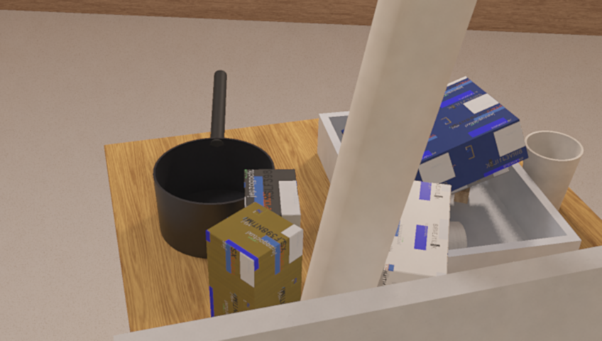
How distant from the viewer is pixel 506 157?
1016mm

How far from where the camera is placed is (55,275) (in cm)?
225.1

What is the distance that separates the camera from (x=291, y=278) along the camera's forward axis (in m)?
0.810

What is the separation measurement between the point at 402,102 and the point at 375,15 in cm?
5.6

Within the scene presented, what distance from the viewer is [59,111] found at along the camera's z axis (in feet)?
10.041

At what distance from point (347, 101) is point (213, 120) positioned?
6.709 feet

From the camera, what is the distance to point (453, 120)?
1.051 metres

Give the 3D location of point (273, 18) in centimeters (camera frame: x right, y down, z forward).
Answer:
(-13.8, -76.4, 385.8)

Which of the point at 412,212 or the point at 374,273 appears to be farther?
the point at 412,212

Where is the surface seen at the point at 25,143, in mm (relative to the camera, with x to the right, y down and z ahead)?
(-1028, -102, 2855)

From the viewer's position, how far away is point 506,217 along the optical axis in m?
1.148

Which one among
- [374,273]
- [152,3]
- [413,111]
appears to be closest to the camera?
[413,111]

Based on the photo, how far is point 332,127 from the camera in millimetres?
1214

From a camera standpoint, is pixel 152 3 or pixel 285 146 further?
pixel 152 3

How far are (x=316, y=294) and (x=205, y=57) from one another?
2994 millimetres

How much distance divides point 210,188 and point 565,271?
2.447 feet

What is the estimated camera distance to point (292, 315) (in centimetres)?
47.2
